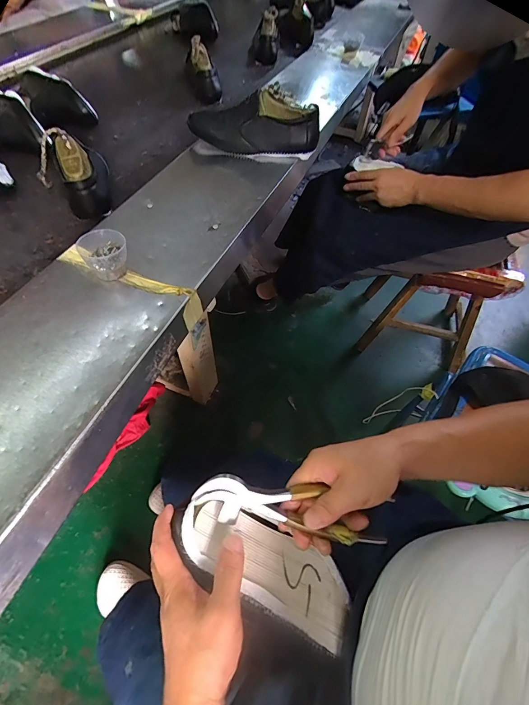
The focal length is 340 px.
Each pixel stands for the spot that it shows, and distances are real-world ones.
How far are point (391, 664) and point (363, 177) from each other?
880 millimetres

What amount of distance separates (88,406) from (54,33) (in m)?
1.83

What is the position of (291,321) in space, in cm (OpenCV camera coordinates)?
(10.6, -12.4, 134.8)

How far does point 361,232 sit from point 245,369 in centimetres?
59.1

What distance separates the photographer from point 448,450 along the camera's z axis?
1.120 ft

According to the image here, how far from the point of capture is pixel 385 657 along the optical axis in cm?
30.1

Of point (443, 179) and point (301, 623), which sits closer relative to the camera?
point (301, 623)

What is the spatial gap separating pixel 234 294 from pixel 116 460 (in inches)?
29.70

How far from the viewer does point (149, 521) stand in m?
0.95

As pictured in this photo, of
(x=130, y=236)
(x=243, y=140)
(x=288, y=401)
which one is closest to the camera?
(x=130, y=236)

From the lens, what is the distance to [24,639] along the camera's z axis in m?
0.80

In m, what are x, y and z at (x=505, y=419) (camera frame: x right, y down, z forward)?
(0.257, 0.071, 0.363)

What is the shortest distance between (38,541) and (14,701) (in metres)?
0.77

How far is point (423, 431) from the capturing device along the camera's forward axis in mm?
349

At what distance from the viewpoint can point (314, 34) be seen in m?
1.23

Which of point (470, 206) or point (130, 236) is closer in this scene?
point (130, 236)

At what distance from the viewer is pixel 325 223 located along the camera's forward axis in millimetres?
899

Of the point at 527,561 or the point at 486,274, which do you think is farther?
the point at 486,274

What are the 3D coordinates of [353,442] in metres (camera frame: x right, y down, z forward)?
(0.089, 0.091, 0.342)

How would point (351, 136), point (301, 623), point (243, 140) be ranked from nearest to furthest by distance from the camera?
point (301, 623), point (243, 140), point (351, 136)

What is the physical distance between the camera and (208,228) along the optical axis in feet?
1.90

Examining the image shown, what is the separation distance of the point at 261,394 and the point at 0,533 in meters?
0.89

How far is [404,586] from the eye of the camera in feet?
1.08
